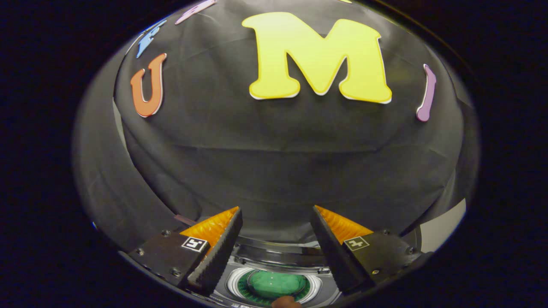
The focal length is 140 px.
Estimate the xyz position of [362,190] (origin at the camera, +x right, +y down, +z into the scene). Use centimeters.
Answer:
(35.3, 16.1, 47.8)

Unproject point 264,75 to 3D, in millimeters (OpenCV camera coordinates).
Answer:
(-34, -232, 286)

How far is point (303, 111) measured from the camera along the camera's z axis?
33.7cm

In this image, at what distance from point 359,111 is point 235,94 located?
342mm

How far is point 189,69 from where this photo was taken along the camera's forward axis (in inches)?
10.93

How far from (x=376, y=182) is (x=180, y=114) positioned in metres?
0.81

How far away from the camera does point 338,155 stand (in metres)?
0.40

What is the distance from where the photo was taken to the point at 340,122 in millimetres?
339

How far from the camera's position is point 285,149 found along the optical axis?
0.41 meters

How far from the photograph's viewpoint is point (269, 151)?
1.395 feet

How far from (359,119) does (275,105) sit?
0.783 ft

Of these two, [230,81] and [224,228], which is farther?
[230,81]

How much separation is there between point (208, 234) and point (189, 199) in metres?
0.85

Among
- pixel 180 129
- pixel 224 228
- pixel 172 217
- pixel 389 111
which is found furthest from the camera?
pixel 172 217

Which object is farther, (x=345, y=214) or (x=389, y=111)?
(x=345, y=214)

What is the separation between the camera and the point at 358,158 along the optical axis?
0.40 m

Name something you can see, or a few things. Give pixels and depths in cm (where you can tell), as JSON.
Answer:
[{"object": "black cloth wall", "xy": [274, 171], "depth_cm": 47.0}, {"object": "washing machine", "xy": [274, 256]}]

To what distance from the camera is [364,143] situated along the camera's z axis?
1.188 feet
